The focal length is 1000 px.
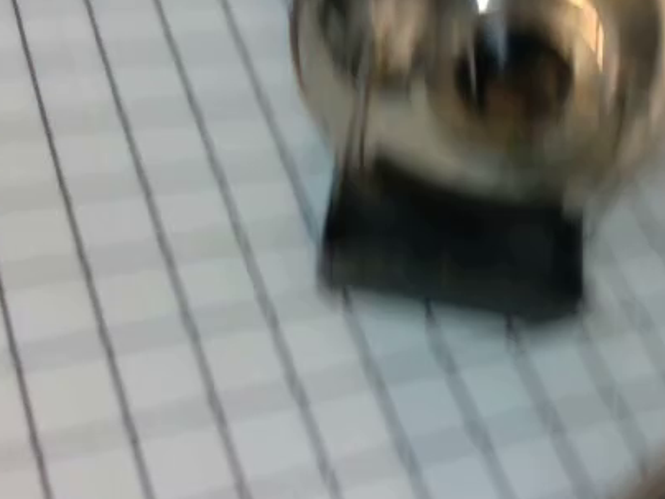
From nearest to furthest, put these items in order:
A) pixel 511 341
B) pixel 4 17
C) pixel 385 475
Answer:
1. pixel 385 475
2. pixel 511 341
3. pixel 4 17

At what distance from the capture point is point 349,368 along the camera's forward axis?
509 mm

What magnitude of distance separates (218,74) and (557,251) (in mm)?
233

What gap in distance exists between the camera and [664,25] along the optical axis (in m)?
0.464

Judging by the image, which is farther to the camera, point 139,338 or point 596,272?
point 596,272

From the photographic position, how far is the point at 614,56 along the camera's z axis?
1.539 feet

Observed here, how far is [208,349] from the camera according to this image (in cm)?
50.1

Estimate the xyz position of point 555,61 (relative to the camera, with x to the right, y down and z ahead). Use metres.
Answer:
(0.105, -0.088, 0.471)

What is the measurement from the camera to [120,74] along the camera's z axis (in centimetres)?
59.9

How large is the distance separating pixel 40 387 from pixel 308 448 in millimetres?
128

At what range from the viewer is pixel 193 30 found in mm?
633

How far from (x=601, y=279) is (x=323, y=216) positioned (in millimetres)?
166

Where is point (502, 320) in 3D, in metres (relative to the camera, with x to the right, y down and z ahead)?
(0.094, 0.039, 0.544)

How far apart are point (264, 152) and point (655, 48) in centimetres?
22.7

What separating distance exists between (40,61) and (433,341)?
0.276 metres

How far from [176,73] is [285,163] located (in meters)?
0.089

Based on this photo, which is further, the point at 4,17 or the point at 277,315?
the point at 4,17

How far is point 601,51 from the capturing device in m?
0.468

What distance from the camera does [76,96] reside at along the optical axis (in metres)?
0.582

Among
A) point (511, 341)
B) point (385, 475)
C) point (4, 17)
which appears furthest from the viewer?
point (4, 17)

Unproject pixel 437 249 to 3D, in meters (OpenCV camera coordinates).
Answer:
(0.054, 0.000, 0.510)

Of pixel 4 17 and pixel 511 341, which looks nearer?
pixel 511 341

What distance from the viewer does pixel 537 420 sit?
1.671 ft
